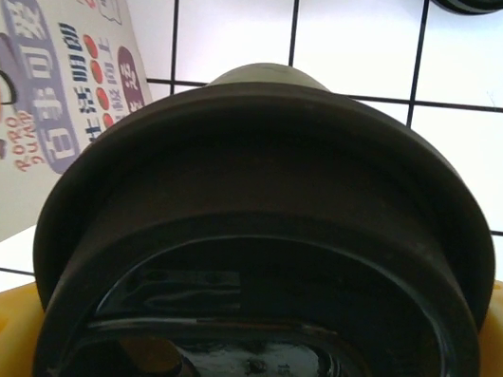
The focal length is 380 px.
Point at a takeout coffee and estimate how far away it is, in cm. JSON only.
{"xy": [259, 207], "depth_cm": 5.4}
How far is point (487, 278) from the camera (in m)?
0.071
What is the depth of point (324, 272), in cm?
6.2
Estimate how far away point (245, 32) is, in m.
0.311
